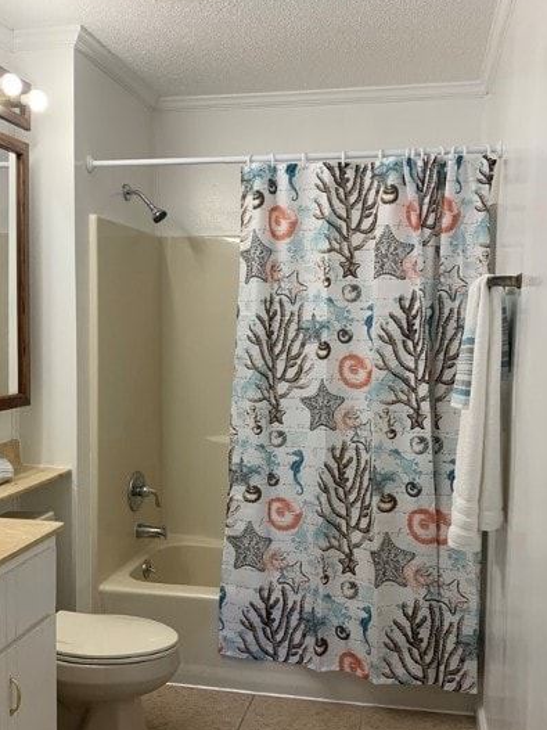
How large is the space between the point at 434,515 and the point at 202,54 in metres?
2.00

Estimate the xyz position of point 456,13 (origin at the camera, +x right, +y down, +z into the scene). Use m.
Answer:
(0.61, -1.17, 2.93)

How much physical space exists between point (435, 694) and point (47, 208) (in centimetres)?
235

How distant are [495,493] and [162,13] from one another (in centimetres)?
195

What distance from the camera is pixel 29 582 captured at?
2158 millimetres

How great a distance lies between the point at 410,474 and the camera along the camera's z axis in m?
3.04

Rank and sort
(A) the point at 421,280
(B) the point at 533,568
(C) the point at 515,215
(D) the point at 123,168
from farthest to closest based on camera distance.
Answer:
(D) the point at 123,168 → (A) the point at 421,280 → (C) the point at 515,215 → (B) the point at 533,568

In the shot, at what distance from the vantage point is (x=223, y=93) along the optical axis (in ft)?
13.1

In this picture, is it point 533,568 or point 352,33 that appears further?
point 352,33

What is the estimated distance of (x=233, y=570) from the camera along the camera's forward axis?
3233 mm

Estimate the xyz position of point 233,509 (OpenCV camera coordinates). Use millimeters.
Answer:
(-153, 550, 3226)

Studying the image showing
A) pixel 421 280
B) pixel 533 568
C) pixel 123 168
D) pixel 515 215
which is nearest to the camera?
pixel 533 568

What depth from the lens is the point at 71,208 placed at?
10.6ft

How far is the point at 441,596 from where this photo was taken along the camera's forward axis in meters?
3.07

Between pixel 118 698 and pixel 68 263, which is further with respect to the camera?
pixel 68 263

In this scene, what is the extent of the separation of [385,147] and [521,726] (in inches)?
105

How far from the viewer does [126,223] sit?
3.75 metres

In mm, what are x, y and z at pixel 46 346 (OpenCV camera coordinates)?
(-875, -69, 3260)

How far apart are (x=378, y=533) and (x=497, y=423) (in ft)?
2.79

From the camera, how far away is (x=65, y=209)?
10.6ft

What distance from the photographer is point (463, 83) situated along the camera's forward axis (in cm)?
374

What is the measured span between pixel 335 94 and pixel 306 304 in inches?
49.4
